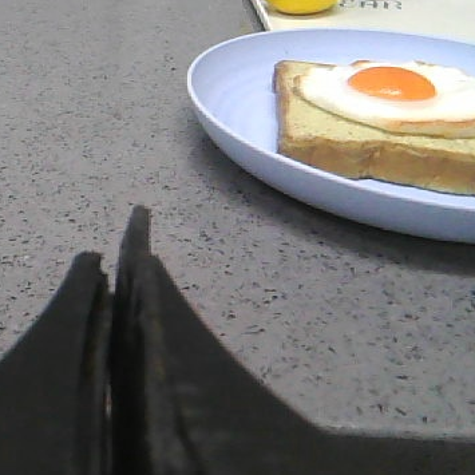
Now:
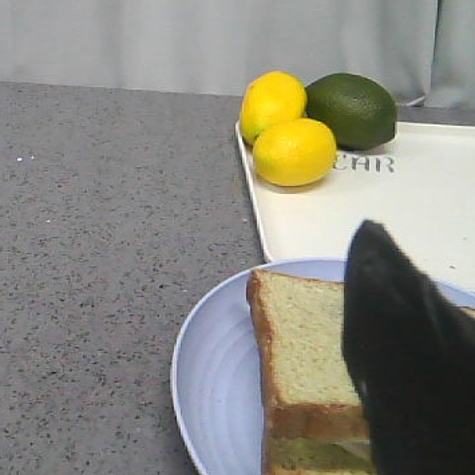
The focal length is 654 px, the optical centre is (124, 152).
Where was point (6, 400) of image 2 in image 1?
[22, 125]
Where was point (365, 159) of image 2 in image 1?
[373, 2]
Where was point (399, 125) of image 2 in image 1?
out of view
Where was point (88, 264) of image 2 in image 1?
[100, 56]
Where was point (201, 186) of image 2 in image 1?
[210, 17]
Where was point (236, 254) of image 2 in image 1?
hidden
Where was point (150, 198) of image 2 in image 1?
[160, 23]
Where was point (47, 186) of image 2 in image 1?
[56, 16]
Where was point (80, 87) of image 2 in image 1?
out of view
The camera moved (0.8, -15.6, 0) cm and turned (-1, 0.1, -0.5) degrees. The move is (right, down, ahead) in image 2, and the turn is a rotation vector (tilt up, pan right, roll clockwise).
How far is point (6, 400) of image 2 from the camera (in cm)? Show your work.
Same point in image 1: (22, 125)
Lens distortion: small
With the camera's turn undone = (22, 125) rotated by (1, -0.1, 0.5) degrees = (21, 113)
Disparity in y = 113 - 400 = -287 px
Pixels from centre = 113 - 152 = -39 px
Depth = (focal length * move down - pixels from centre * move ahead) / disparity = (654 * (-15.6) - (-39) * 0) / (-287) = (-10202.4 - 0) / (-287) = -10202.4 / (-287) = 35.5 cm
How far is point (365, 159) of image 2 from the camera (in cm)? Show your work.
Same point in image 1: (373, 2)
Lens distortion: small
With the camera's turn undone = (373, 2) rotated by (1, -0.1, 0.5) degrees = (374, -8)
Disparity in y = -8 - 159 = -167 px
Pixels from centre = -8 - 152 = -160 px
Depth = (focal length * move down - pixels from centre * move ahead) / disparity = (654 * (-15.6) - (-160) * 0) / (-167) = (-10202.4 - 0) / (-167) = -10202.4 / (-167) = 61.1 cm
